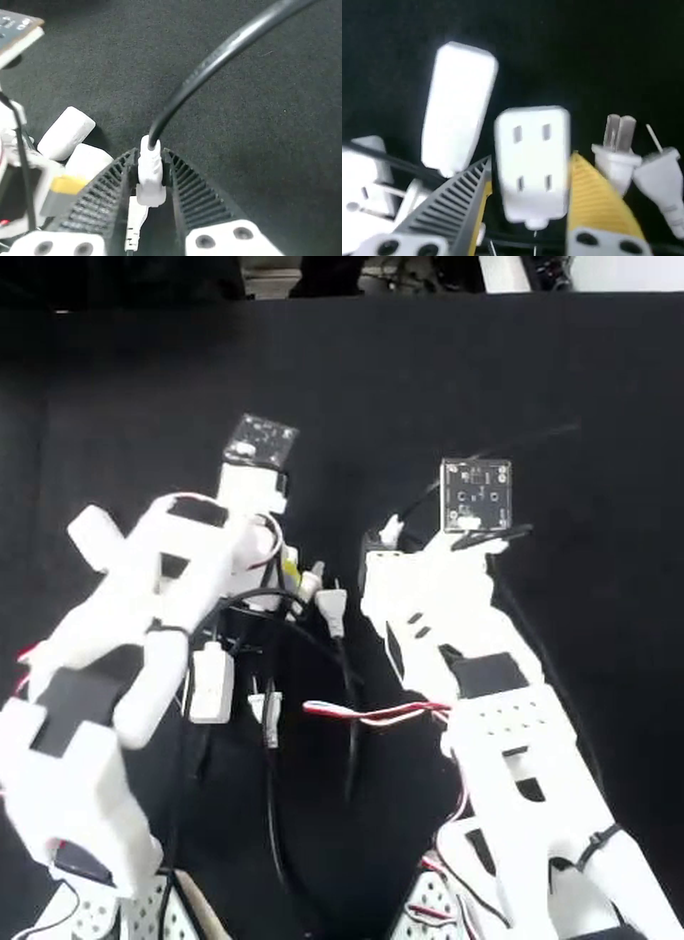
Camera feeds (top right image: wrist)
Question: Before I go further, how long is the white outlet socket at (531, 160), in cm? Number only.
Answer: 5.6

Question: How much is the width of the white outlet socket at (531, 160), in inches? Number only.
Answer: 1.2

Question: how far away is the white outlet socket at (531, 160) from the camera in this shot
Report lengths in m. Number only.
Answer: 0.102

